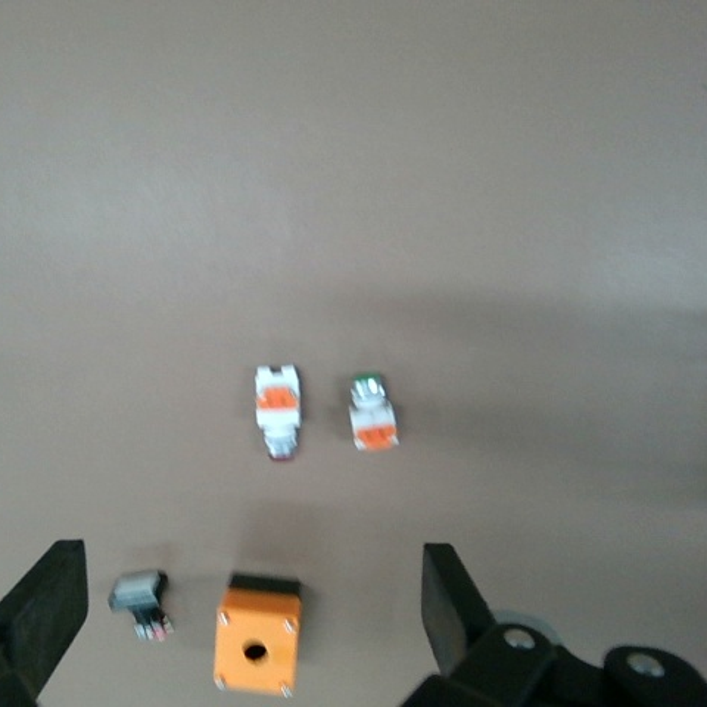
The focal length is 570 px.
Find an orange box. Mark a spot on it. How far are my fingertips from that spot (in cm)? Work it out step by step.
Where the fingertips would meet: at (254, 575), depth ≈ 16.4 cm
Orange box: at (261, 607), depth ≈ 51.3 cm
Forward = object depth - fingertip depth = 51.3 - 16.4 = 34.9 cm
Right of the fingertips ≈ -1.6 cm
Down from the fingertips ≈ 16.1 cm
Total distance = √(forward² + right² + down²) = √(34.9² + (-1.6)² + 16.1²) = 38.5 cm
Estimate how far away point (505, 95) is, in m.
0.478
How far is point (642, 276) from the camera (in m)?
0.493
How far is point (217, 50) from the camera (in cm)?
48.8
